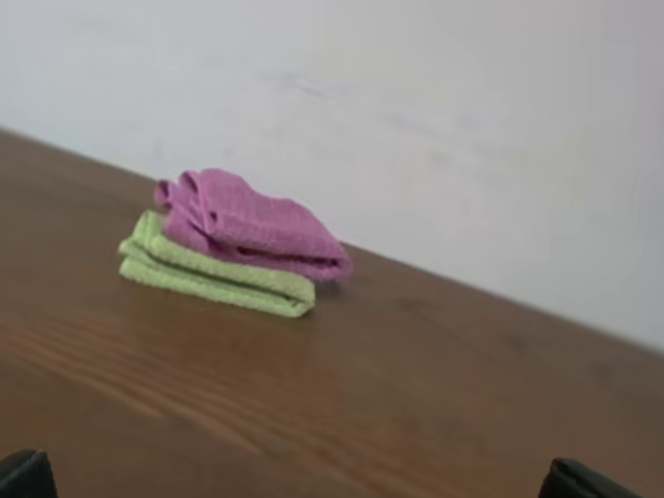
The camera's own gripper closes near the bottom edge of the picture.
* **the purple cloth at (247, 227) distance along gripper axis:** 32.7 centimeters
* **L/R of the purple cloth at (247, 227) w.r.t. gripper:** left
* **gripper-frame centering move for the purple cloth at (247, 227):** left 3.6 centimeters / down 6.4 centimeters
